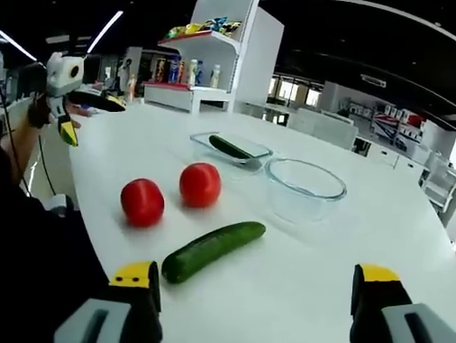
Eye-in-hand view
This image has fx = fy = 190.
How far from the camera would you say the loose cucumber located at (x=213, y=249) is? 20.3 cm
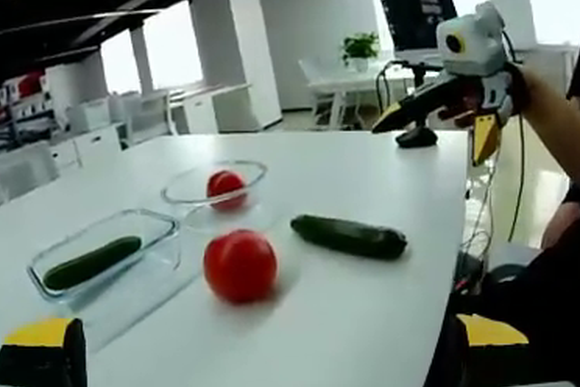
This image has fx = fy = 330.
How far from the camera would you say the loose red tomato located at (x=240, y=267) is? 30.2 cm
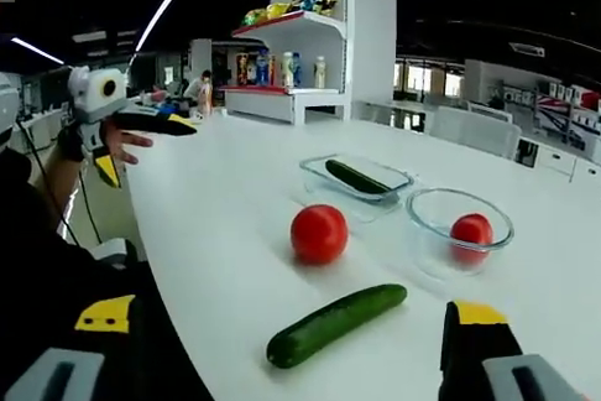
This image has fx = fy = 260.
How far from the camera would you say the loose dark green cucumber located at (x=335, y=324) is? 19.8 cm
